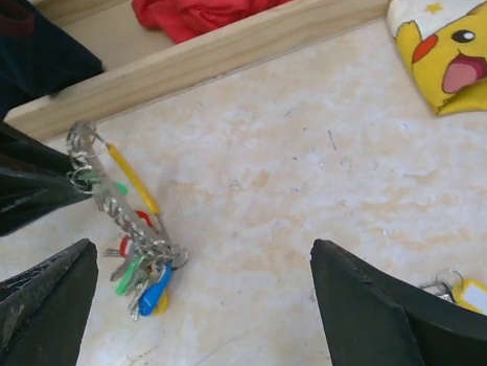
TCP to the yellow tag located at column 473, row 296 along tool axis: 45 millimetres
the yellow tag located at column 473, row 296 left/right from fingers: right by 184 millimetres
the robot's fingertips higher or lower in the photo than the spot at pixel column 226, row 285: higher
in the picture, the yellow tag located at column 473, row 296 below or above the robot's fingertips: below
